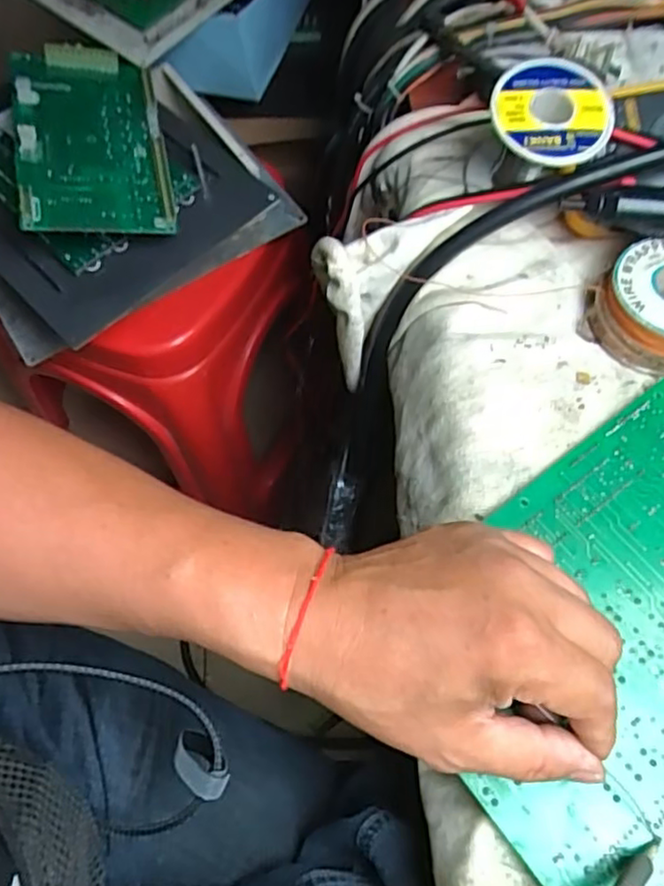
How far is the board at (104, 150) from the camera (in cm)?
56.1
